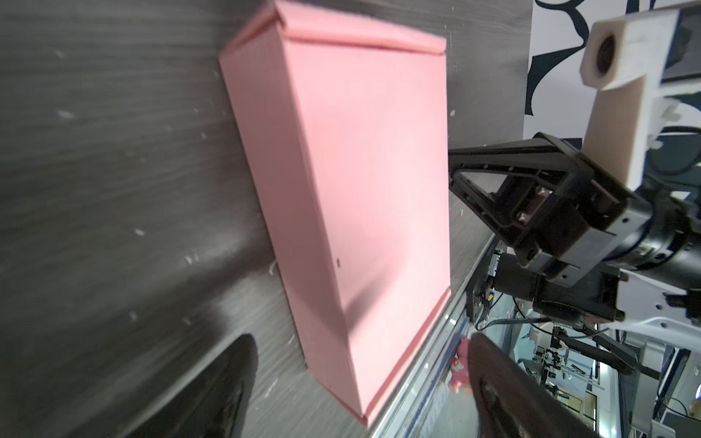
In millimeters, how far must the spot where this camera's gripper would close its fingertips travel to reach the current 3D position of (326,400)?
92

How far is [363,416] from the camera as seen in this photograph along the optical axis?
0.368ft

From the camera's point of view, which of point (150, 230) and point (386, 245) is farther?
point (386, 245)

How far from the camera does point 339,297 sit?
9.0 centimetres

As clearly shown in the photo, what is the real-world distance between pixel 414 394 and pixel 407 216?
0.231 metres

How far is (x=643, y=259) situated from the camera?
0.166 m

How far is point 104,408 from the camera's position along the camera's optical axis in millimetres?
77

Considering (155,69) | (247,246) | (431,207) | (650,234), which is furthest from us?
(650,234)

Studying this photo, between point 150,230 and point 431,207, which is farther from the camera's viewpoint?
point 431,207

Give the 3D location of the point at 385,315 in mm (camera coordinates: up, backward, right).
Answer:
(-46, -114, 12)

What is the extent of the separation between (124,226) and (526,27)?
594 mm

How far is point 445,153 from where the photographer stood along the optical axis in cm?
14.2

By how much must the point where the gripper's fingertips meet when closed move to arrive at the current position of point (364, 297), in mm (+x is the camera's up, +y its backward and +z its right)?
(17, -5, 3)

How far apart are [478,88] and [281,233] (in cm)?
29.0

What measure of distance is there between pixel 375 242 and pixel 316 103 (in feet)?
0.177

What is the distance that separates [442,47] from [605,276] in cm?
36.7

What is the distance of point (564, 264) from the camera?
6.15 inches

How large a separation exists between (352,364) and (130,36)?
12.7cm

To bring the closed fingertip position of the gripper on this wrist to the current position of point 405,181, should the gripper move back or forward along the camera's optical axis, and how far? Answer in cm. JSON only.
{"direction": "forward", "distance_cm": 1.8}

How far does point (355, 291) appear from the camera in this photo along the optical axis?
0.312 ft

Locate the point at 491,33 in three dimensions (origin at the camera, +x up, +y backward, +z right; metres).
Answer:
(0.199, -0.298, 0.160)

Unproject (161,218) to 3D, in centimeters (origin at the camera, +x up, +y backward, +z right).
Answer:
(-0.3, -8.1, -6.6)

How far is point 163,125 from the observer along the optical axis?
3.09 inches

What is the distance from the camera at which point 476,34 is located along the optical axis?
0.262 metres

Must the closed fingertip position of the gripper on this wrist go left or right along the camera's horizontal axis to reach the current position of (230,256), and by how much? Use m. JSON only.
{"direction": "left", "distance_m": 0.052}

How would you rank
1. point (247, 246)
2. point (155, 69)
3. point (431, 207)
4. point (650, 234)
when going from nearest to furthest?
1. point (155, 69)
2. point (247, 246)
3. point (431, 207)
4. point (650, 234)
